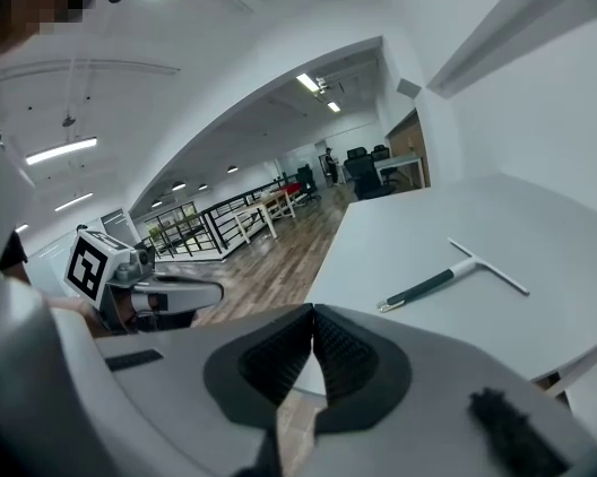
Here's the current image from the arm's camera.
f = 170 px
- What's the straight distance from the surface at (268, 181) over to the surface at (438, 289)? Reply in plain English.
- The straight-line distance between the surface at (268, 181) and the surface at (438, 289) is 5148 mm.
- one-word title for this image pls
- Workspace
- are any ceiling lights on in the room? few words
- Yes, several are on.
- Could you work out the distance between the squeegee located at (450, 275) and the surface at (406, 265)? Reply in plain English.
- The real-world distance between the squeegee located at (450, 275) and the surface at (406, 265) is approximately 124 mm.
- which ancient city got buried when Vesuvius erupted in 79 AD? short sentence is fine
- Pompeii was buried by the eruption of Vesuvius in 79 AD.
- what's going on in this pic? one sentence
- A wide-angle gripper view shows a white table with a T-shaped squeegee-like tool on it, another device with a black-and-white marker to the left, and an open office with desks and chairs behind.
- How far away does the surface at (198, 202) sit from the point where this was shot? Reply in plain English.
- From the lens, the surface at (198, 202) is about 4754 mm away.
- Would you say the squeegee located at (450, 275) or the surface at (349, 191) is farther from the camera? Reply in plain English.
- Out of the squeegee located at (450, 275) and the surface at (349, 191), the one further from the camera is the surface at (349, 191).
